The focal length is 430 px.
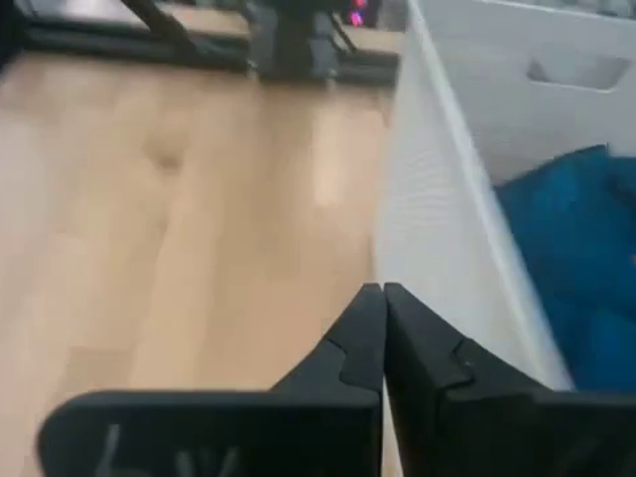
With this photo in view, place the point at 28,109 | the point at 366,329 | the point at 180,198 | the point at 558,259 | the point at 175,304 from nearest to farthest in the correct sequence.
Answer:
1. the point at 366,329
2. the point at 558,259
3. the point at 175,304
4. the point at 180,198
5. the point at 28,109

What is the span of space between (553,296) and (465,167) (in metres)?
0.173

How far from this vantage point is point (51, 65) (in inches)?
22.17

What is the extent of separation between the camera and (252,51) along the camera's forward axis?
585 millimetres

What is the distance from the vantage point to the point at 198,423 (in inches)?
1.34

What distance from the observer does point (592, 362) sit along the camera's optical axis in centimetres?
26.2

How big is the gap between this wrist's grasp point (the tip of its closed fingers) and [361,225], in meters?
0.336

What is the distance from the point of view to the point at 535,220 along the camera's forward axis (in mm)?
324

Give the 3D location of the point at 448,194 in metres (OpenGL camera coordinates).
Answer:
(0.065, 0.022, -0.209)

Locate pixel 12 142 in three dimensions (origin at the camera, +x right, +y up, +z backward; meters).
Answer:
(-0.320, 0.101, -0.467)

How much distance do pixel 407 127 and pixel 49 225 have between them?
330 mm

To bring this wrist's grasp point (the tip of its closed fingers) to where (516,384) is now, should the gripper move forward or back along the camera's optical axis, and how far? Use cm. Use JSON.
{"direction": "back", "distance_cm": 5.0}

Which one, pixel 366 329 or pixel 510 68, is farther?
pixel 510 68

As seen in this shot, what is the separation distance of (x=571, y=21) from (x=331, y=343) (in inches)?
13.10

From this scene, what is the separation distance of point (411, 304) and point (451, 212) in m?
0.128

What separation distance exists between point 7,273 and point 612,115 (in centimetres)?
53.1

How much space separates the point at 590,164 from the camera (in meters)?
0.338

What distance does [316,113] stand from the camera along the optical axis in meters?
0.561

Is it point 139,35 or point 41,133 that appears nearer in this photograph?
point 41,133

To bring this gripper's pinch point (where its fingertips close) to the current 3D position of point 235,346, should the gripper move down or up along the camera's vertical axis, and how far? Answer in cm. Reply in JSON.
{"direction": "down", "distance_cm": 6.7}

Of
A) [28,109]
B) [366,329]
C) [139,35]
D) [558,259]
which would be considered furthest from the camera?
[139,35]

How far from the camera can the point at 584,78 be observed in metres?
0.327

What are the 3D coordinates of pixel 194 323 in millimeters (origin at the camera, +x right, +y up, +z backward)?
(-100, -69, -354)

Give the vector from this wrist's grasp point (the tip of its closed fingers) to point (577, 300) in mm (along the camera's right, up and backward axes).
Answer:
(169, -26, -187)

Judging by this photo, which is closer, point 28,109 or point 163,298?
point 163,298

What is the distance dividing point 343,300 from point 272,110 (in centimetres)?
29.0

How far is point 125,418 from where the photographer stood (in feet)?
0.112
